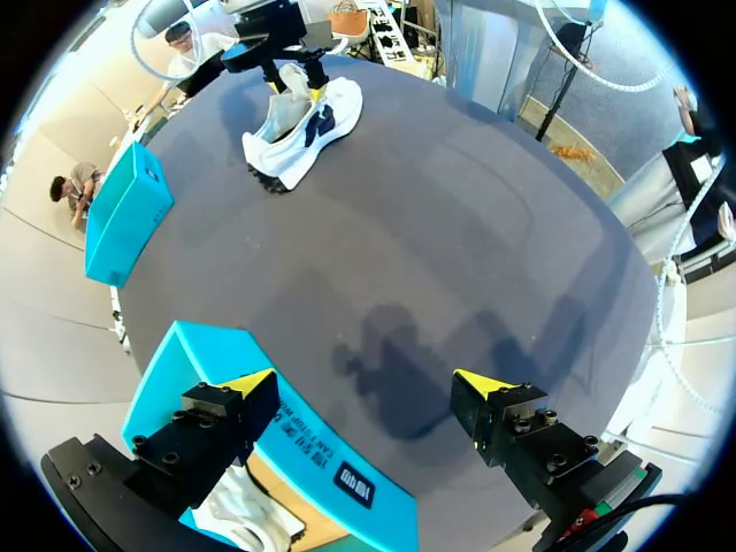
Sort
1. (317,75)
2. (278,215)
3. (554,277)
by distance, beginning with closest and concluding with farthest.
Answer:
(317,75) → (554,277) → (278,215)

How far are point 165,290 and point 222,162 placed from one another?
31.3 cm

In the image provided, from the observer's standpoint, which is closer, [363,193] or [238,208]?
[363,193]

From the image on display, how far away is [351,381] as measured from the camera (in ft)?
0.991

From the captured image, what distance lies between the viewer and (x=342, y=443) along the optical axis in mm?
272

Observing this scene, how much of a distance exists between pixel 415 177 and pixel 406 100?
0.745ft

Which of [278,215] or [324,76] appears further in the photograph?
[278,215]

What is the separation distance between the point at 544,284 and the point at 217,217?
1.906 ft

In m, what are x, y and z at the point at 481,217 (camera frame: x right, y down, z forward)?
(0.174, -0.097, 0.331)

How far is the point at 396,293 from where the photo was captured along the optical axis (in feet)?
1.056

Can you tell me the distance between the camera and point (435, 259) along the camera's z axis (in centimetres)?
32.6

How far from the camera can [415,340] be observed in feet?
0.997

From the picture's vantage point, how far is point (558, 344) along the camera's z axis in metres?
0.271

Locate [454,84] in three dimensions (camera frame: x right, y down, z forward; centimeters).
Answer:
(32.0, -71.0, 61.7)

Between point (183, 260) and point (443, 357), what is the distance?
501mm

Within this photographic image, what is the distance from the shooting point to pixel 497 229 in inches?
12.73

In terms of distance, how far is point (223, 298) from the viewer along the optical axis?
35.6 centimetres

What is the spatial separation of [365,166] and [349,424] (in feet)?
1.307

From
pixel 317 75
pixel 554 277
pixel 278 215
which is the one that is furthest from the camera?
pixel 278 215

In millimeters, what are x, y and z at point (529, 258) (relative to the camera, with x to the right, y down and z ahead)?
(247, -35, 306)

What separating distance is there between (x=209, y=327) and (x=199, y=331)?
0.028 m

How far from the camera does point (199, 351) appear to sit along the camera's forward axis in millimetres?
201
